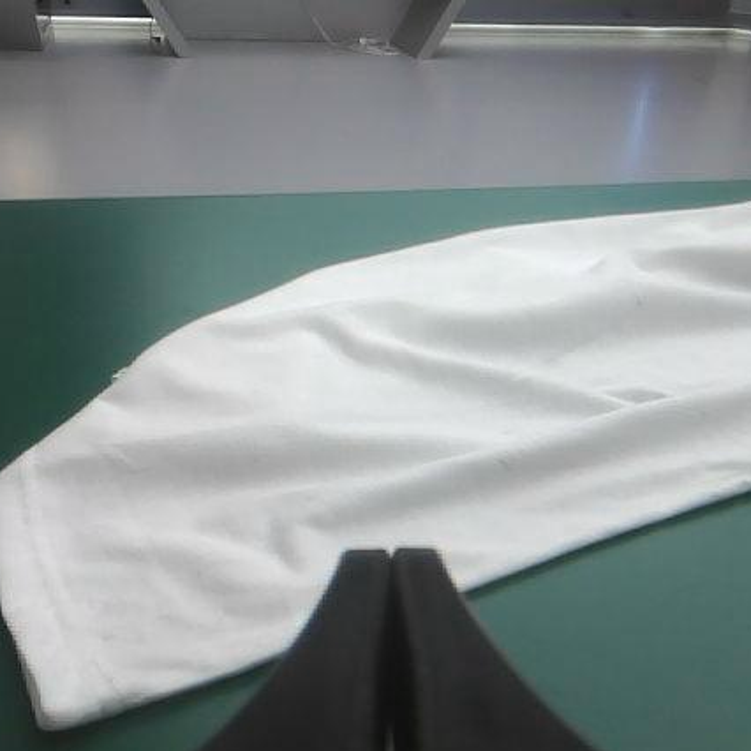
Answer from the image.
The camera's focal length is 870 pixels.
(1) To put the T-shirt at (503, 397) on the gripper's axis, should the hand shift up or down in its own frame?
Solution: down
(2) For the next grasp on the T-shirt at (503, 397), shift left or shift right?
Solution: right
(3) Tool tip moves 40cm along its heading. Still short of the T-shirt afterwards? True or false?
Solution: false
